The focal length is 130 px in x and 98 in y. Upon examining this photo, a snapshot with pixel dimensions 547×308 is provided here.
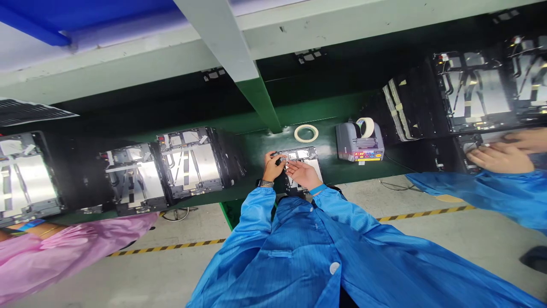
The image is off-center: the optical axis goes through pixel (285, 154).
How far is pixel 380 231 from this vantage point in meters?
0.316

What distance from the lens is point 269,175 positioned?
1.589 ft

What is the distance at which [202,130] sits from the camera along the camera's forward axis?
1.240 feet

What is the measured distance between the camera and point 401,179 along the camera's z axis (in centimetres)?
128.8

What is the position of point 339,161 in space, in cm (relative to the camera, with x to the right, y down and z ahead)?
(23.4, 3.8, 58.3)

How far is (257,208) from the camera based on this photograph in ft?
1.355

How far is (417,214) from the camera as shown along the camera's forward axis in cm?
136.1

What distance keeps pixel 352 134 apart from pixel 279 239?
454mm

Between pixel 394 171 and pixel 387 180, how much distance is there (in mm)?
913

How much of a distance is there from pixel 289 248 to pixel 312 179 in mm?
243

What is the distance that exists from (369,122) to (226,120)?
2.097 feet

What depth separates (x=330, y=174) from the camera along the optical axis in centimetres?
58.1

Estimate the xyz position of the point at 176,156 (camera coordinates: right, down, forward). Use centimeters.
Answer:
(-31.3, 0.5, 38.2)

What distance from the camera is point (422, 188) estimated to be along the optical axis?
0.872 meters

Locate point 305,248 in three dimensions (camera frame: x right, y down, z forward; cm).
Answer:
(3.6, 22.8, 24.7)

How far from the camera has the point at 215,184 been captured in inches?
14.45

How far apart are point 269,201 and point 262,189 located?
51 mm

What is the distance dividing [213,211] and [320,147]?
1495 millimetres
